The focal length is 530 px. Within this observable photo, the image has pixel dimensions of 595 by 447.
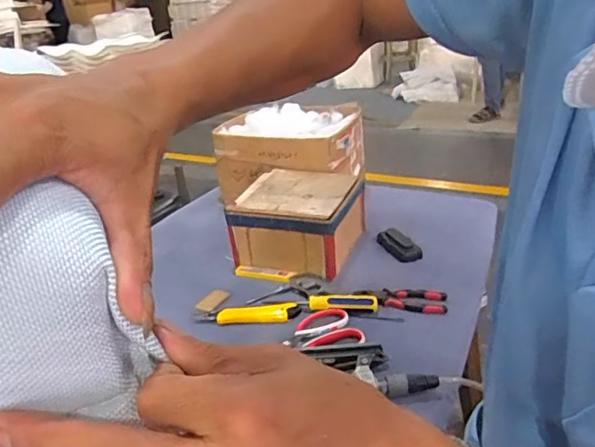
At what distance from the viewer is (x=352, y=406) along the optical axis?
0.716 ft

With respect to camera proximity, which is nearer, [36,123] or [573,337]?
[36,123]

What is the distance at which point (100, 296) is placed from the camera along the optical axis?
0.695 feet

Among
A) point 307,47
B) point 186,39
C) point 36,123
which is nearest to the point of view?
point 36,123

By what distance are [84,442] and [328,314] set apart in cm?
70.7

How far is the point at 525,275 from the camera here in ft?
1.024

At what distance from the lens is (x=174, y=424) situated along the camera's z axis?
206mm

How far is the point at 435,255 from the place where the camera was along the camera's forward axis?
104.1cm

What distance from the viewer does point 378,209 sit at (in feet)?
3.990

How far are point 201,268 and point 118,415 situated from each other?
0.882m

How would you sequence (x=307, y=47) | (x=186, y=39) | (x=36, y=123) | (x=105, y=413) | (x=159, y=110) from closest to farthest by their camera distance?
(x=36, y=123) < (x=105, y=413) < (x=159, y=110) < (x=186, y=39) < (x=307, y=47)

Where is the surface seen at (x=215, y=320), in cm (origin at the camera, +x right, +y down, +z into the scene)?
(-13.9, 16.4, 89.6)

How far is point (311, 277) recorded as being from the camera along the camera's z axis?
984 mm

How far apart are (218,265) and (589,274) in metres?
0.900

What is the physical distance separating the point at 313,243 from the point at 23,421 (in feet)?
2.594

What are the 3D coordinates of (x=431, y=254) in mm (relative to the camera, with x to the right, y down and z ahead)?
(267, 62, 1047)

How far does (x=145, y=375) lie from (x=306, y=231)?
2.392 ft

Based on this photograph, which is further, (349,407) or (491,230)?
(491,230)

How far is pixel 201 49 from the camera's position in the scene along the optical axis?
0.311 meters

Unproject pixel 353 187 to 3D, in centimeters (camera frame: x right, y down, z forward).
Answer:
(11.3, -7.3, 106.5)

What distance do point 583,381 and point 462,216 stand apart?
3.091 ft

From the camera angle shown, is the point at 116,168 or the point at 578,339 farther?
the point at 578,339

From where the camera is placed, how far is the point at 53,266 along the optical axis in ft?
0.654
